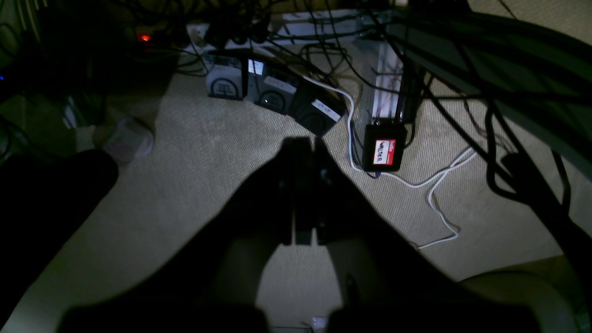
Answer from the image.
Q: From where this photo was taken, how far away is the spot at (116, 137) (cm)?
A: 70.0 cm
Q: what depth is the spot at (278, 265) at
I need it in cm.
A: 109.3 cm
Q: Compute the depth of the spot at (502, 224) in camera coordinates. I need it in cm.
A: 93.9 cm
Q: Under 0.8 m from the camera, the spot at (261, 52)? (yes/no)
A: yes
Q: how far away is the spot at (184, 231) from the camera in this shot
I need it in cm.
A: 99.6 cm
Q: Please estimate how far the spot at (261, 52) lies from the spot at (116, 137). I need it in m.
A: 0.471 m
